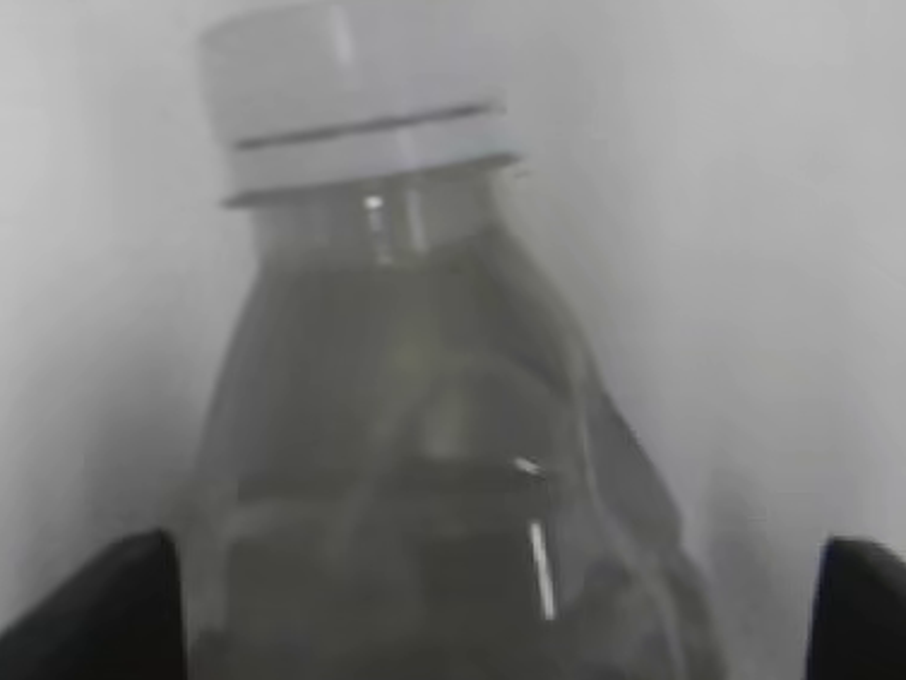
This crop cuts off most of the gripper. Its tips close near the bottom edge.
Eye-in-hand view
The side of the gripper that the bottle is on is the left.
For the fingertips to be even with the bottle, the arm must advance 1.4 cm.
